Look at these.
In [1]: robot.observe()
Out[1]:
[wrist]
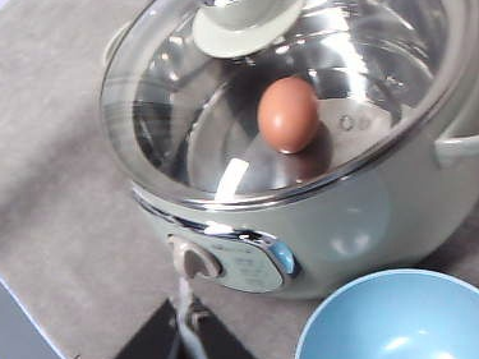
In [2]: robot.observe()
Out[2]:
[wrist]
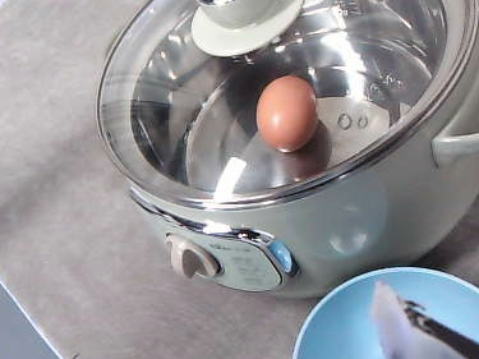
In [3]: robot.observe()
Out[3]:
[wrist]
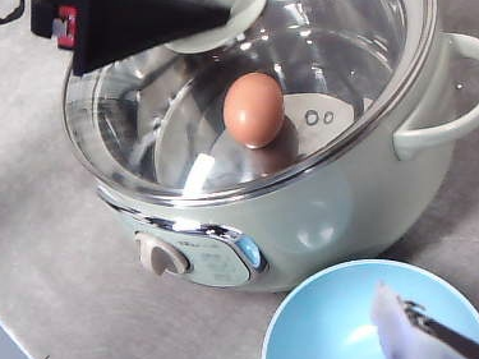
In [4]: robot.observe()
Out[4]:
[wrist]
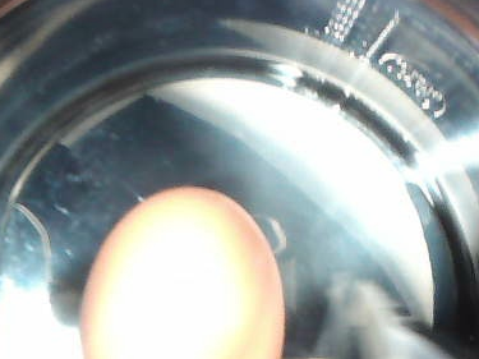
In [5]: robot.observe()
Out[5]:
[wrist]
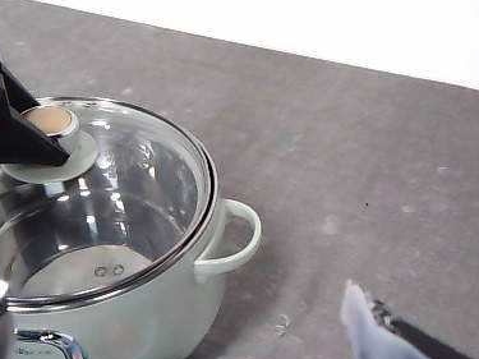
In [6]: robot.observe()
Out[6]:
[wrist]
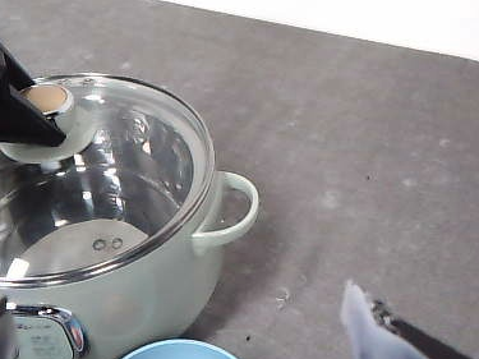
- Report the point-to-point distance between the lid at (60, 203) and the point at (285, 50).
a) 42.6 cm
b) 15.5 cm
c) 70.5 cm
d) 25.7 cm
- a)
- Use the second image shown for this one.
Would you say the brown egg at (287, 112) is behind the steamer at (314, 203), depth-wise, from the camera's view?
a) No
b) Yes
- b)
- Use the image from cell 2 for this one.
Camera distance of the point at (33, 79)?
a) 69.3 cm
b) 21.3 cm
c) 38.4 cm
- a)
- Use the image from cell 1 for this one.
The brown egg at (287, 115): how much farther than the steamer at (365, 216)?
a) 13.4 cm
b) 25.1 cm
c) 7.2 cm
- c)
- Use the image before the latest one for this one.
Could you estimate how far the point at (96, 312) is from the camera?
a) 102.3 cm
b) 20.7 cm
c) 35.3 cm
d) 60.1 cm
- c)
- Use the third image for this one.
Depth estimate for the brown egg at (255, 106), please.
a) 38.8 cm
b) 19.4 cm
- a)
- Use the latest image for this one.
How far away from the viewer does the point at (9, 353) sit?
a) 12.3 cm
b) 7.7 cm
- a)
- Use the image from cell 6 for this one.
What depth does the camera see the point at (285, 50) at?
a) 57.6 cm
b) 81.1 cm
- b)
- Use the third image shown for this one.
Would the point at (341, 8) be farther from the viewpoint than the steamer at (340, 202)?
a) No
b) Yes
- b)
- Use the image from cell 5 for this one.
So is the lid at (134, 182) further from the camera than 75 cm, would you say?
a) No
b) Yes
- a)
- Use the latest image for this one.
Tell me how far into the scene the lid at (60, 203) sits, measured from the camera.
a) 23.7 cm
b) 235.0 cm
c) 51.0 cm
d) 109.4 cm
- c)
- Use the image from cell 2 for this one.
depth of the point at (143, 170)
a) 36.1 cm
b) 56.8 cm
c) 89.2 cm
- a)
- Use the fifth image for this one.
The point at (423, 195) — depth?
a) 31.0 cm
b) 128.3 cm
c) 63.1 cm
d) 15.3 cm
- c)
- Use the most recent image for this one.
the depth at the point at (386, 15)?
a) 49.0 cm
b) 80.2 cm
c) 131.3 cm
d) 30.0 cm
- b)
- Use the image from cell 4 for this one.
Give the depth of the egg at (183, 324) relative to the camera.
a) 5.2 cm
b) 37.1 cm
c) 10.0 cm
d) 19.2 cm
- c)
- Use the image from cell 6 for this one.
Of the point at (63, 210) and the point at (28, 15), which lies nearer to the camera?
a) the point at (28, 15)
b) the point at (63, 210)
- b)
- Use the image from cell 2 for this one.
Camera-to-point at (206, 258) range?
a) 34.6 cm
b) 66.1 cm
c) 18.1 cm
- a)
